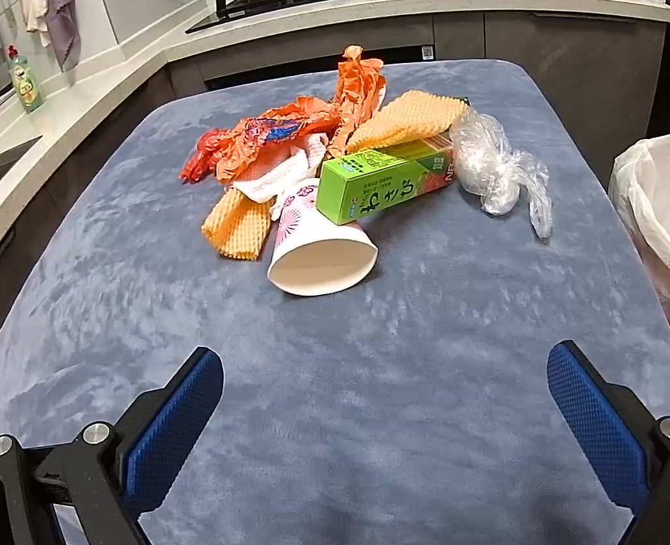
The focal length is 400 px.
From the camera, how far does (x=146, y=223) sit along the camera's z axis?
42.5 cm

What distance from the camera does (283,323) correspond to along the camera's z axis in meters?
0.30

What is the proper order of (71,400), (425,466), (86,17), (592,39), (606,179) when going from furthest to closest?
(606,179) > (86,17) > (592,39) > (71,400) > (425,466)

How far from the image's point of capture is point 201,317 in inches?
12.65

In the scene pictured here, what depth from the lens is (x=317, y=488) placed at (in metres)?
0.22

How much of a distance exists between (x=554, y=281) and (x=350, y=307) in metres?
0.16

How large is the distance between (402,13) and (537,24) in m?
0.32

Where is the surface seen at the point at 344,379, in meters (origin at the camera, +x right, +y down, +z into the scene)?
(0.005, 0.072, 0.262)

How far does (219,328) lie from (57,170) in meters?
0.54

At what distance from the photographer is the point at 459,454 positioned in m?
0.21

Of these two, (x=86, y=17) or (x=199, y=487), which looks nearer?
(x=199, y=487)

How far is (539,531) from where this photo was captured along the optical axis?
17.0cm

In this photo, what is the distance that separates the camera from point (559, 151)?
372 millimetres

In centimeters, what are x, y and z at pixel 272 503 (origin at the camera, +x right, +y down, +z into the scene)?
(-4.2, 14.2, 21.4)

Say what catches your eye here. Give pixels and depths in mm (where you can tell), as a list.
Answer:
- paper cup (321, 245): 287 mm
- green carton (387, 186): 298 mm
- crumpled clear plastic bag (495, 171)
- blue-covered table (381, 327): 284 mm

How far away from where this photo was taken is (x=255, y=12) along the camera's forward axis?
0.85m

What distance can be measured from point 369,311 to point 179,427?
0.21 m

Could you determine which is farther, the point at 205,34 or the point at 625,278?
the point at 205,34
